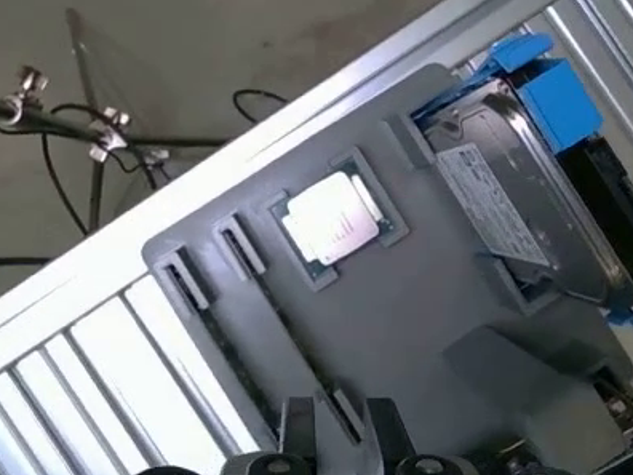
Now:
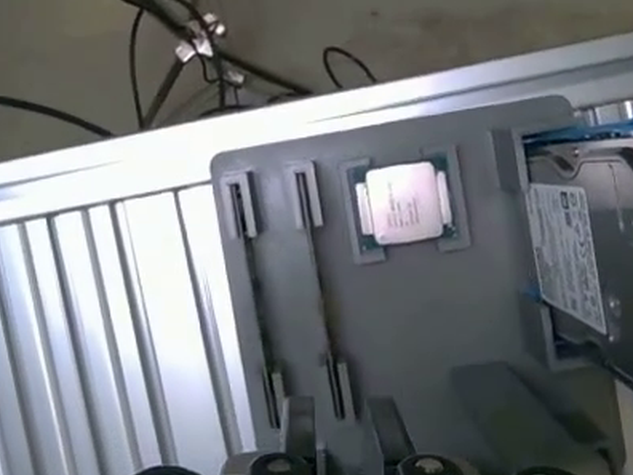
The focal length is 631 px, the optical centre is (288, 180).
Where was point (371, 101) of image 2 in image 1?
[268, 136]
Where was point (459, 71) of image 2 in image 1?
[336, 76]
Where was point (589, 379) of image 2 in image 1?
[566, 307]
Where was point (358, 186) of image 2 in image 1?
[285, 219]
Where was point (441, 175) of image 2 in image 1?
[356, 178]
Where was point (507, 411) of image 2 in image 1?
[498, 372]
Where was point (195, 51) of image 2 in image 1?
[106, 149]
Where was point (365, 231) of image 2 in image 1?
[308, 258]
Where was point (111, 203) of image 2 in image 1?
[64, 331]
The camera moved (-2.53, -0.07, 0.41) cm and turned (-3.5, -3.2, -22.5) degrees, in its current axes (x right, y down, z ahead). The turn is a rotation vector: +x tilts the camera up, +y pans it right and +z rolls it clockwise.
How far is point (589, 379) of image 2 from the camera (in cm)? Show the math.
Match in image 1: (566, 307)
Lens distortion: small
Without the rotation = (566, 307) rotated by (3.5, 3.2, 22.5) degrees = (540, 375)
Shift in x = 540 - 589 = -49 px
Pixels from centre = 540 - 288 = 252 px
Depth = (focal length · move right - pixels from centre · move ahead) / shift = (631 · (-2.53) - 252 · 0.41) / (-49) = (-1596.43 - 103.32) / (-49) = -1699.75 / (-49) = 34.7 cm
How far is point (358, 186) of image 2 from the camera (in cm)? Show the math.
Match in image 1: (285, 219)
Lens distortion: small
Without the rotation = (285, 219) rotated by (3.5, 3.2, 22.5) degrees = (312, 184)
Shift in x = 312 - 358 = -46 px
Pixels from centre = 312 - 288 = 24 px
Depth = (focal length · move right - pixels from centre · move ahead) / shift = (631 · (-2.53) - 24 · 0.41) / (-46) = (-1596.43 - 9.84) / (-46) = -1606.27 / (-46) = 34.9 cm
